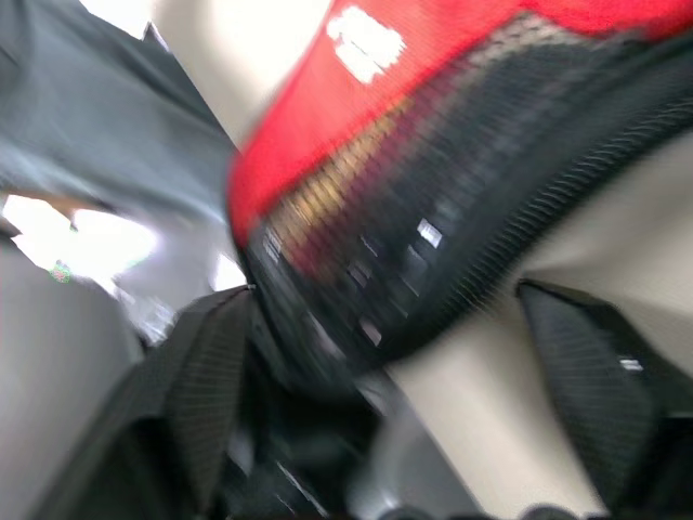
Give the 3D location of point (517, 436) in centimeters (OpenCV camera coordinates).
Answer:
(4.3, 4.3, 10.3)

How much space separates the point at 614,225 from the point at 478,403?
0.177ft

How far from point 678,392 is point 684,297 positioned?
36 millimetres

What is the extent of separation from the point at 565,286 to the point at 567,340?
17 mm

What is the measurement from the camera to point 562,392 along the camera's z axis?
0.085 metres

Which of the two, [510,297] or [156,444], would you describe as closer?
[156,444]

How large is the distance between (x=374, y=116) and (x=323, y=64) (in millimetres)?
34

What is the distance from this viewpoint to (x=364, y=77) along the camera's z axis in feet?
0.419

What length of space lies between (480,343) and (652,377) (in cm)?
4.7

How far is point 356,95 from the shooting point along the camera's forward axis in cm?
12.9

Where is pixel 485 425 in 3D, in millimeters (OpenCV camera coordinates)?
(37, 43, 109)

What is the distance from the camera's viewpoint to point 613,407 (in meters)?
0.069

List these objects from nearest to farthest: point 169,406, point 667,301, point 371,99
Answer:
point 169,406 < point 667,301 < point 371,99

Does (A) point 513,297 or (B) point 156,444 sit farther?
(A) point 513,297

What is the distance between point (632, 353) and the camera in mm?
67

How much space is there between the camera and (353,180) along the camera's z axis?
12.6 centimetres

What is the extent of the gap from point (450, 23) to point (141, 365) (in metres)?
0.103

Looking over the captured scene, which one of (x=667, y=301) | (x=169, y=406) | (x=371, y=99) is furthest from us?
(x=371, y=99)

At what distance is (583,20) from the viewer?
8.3 cm

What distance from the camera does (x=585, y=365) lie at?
0.076 m

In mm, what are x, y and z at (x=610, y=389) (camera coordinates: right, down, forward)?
(44, 21, 69)

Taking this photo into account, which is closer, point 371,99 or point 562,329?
point 562,329

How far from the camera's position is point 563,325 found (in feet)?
0.271
